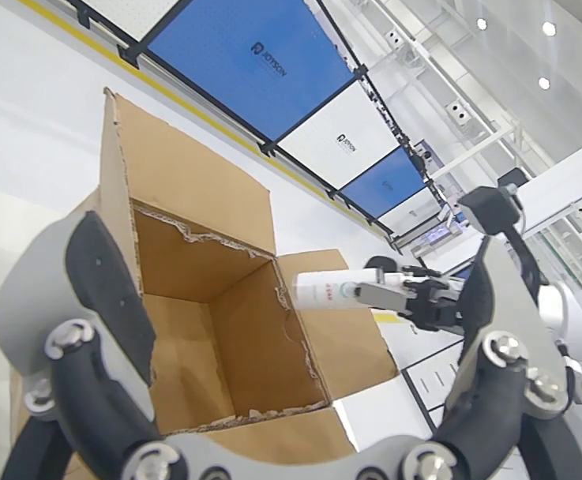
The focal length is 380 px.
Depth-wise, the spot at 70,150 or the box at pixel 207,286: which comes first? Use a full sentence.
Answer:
Between the spot at 70,150 and the box at pixel 207,286, the one closer to the camera is the box at pixel 207,286.
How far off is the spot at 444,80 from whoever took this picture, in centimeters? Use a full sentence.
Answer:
Measured from the camera, the spot at 444,80 is 615.3 cm away.
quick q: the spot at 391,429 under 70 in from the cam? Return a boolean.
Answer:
False
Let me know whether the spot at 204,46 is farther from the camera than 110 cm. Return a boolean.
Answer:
True
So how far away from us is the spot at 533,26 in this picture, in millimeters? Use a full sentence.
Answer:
The camera sees the spot at 533,26 at a depth of 5044 mm.
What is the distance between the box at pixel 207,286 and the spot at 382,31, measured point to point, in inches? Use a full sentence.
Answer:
Measured in 3D, the distance from the box at pixel 207,286 to the spot at 382,31 is 261.3 in.
